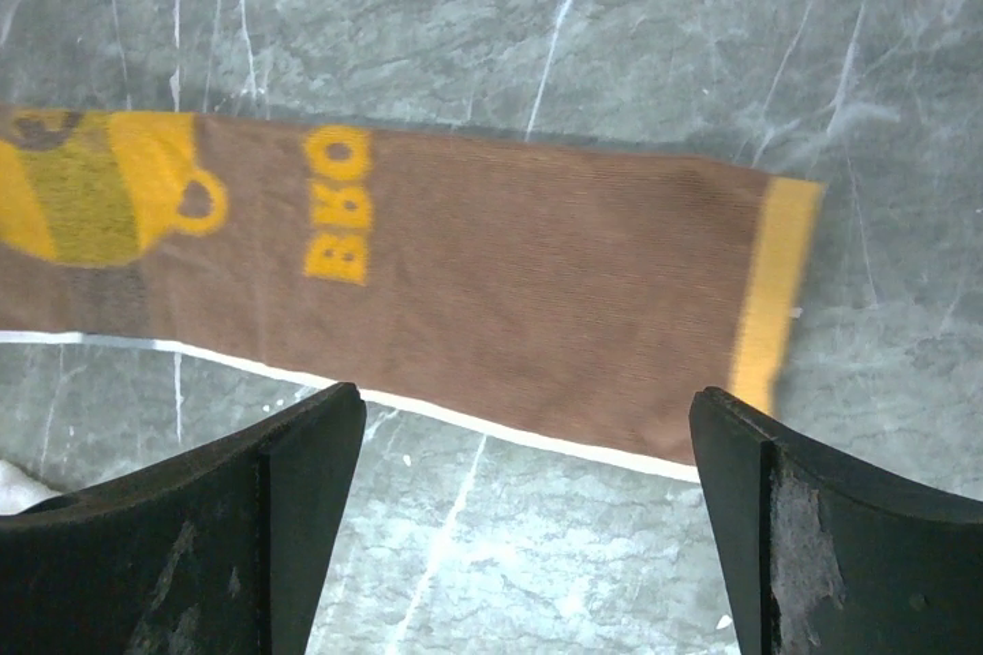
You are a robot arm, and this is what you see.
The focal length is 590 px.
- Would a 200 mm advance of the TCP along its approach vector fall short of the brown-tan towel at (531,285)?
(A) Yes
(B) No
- B
